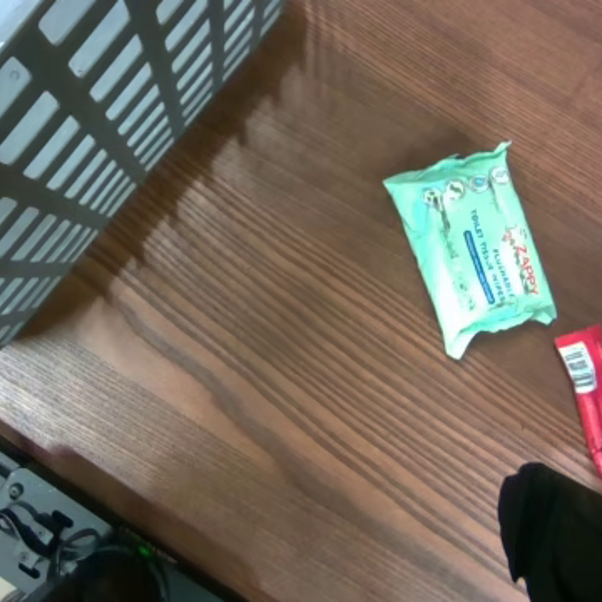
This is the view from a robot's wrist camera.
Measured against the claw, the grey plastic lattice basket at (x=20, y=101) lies left.
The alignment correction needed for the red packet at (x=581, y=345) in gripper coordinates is 0.22 m right and 0.11 m down.
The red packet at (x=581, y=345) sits 0.34 m from the gripper's fingertips.
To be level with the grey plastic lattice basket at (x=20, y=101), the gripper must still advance 0.09 m.
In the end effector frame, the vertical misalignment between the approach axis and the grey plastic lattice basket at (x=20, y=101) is 0.06 m up.
